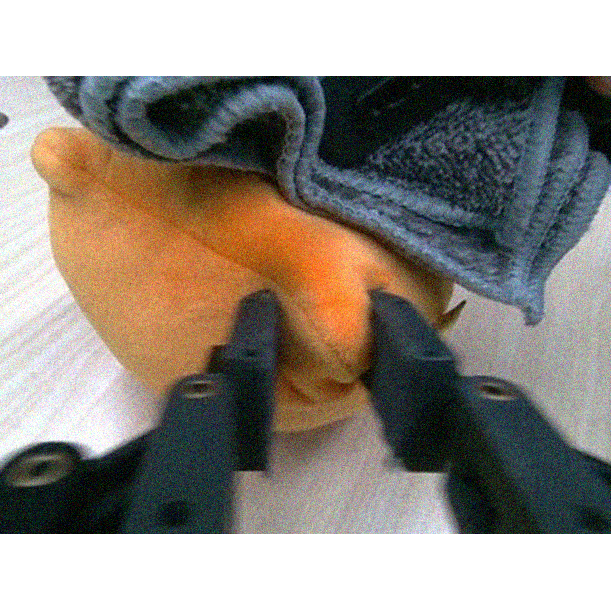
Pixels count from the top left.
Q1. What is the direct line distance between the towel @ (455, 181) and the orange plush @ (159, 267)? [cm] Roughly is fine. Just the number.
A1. 8

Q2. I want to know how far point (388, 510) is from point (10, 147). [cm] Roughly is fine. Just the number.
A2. 34

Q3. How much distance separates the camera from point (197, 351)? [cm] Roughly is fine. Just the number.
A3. 10

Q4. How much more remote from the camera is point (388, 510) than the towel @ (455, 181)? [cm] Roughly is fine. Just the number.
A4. 4

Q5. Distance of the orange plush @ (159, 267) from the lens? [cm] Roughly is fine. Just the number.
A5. 10

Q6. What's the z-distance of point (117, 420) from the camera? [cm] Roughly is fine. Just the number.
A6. 16

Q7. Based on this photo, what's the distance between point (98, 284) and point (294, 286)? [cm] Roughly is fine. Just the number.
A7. 6

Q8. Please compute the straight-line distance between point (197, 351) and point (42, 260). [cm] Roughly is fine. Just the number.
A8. 16

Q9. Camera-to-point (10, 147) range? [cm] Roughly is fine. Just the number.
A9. 29

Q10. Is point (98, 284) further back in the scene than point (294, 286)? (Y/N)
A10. Y

